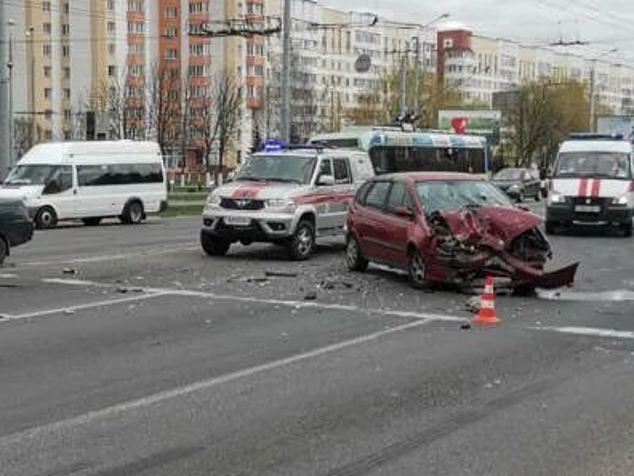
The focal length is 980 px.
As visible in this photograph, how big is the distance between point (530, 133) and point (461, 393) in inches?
2870

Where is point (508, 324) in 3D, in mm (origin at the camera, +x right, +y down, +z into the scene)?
(2116, 974, 11736)

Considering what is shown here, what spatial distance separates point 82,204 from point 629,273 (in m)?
15.8

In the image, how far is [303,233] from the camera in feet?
60.0

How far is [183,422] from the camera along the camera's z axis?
6.85 metres

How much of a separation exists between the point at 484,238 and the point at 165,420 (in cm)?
811

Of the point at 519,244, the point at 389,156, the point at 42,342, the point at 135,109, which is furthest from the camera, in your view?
the point at 135,109

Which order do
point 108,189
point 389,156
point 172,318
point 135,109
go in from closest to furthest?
point 172,318, point 108,189, point 389,156, point 135,109

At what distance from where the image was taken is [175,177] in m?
70.0

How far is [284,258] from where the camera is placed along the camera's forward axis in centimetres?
1837

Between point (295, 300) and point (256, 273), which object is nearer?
point (295, 300)

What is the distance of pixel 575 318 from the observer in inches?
487

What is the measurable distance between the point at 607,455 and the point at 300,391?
2.35m

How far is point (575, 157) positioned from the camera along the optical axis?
26459 millimetres

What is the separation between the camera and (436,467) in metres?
6.17

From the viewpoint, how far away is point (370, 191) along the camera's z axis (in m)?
16.4

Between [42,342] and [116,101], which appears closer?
[42,342]

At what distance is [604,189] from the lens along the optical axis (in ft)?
82.1

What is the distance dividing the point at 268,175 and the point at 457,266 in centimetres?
588

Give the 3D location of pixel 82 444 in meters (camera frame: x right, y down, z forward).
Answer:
(-1.50, 1.33, 6.17)

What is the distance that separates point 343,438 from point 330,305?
6.23m

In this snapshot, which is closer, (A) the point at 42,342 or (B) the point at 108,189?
(A) the point at 42,342

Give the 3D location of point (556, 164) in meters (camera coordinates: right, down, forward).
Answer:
(6.00, -1.91, 26.58)
